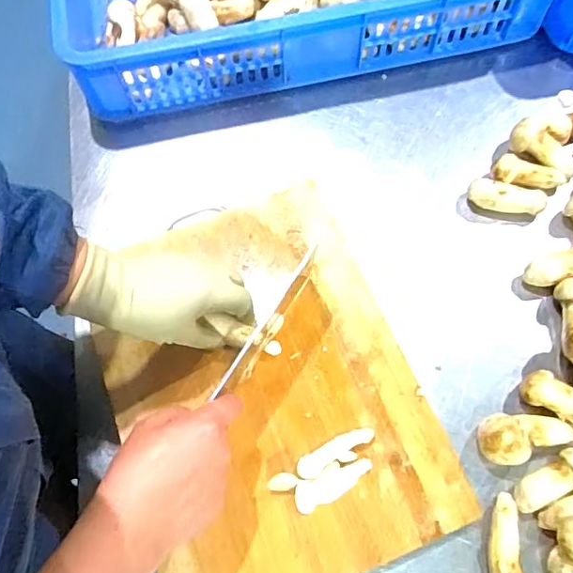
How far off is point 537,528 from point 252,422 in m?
0.274

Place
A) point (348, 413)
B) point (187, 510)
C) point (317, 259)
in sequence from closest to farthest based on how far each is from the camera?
1. point (187, 510)
2. point (348, 413)
3. point (317, 259)

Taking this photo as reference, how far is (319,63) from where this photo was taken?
65.8 cm

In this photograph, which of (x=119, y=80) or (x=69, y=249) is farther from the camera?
(x=119, y=80)

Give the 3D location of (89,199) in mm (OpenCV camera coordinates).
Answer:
(-234, -103, 626)

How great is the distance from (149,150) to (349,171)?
24.3 cm

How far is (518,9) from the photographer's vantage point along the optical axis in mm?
640

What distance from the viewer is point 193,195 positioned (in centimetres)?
63.5

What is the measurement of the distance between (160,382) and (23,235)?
20.7 cm

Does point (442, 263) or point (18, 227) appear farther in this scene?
point (442, 263)

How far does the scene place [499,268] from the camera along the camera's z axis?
0.568m

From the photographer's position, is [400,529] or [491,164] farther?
[491,164]

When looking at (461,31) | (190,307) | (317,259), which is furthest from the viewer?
(461,31)

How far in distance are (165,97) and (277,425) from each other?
41.9cm

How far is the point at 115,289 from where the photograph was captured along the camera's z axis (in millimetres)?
407

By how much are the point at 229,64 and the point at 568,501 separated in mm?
569

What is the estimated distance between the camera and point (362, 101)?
25.72 inches

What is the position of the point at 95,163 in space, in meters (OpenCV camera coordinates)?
(-0.227, -0.146, 0.626)

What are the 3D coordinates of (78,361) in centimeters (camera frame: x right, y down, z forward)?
(-22.0, 7.9, 55.4)

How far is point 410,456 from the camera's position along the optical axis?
1.563 ft

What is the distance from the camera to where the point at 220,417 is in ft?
1.279

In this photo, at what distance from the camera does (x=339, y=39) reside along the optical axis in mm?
620

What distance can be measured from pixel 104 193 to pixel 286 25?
282 mm
